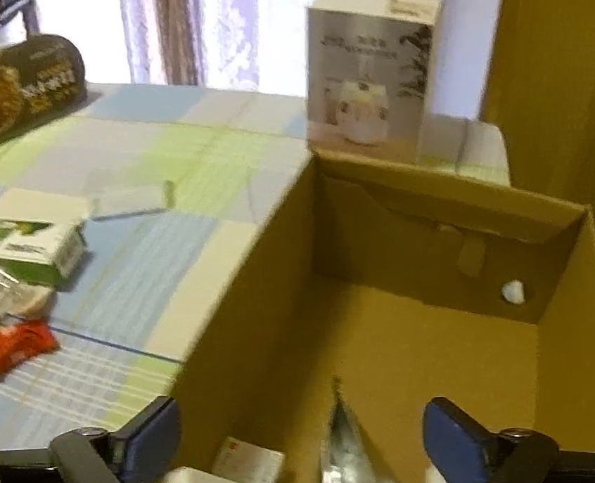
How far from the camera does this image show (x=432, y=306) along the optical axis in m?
0.44

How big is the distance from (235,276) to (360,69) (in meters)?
0.33

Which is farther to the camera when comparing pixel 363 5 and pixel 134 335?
pixel 363 5

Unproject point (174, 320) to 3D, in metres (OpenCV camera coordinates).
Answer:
(-0.104, 0.066, 0.434)

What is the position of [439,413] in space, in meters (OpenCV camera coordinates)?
(0.035, 0.042, 0.121)

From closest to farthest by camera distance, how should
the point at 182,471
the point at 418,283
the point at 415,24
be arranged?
the point at 182,471 < the point at 418,283 < the point at 415,24

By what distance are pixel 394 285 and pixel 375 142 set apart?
0.677ft

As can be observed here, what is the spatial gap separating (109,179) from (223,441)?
38.2cm

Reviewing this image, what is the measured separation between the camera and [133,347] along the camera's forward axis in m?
0.41

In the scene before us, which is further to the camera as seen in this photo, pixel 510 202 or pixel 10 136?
pixel 10 136

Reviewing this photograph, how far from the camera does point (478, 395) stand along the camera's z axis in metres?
0.38

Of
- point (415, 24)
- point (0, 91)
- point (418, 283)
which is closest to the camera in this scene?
point (418, 283)

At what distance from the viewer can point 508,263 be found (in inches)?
15.31

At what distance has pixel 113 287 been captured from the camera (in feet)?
1.52

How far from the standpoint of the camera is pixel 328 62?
1.784ft

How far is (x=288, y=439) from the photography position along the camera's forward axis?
0.35m

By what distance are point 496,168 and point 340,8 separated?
0.874ft

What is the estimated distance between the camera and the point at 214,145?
63.7 centimetres

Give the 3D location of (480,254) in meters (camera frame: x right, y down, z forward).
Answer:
(0.142, 0.009, 0.392)

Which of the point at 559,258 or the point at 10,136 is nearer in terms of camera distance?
the point at 559,258

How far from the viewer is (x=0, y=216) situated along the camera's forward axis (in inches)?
21.40

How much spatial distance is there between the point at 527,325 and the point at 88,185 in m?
0.49

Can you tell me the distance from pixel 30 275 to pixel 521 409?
1.449ft
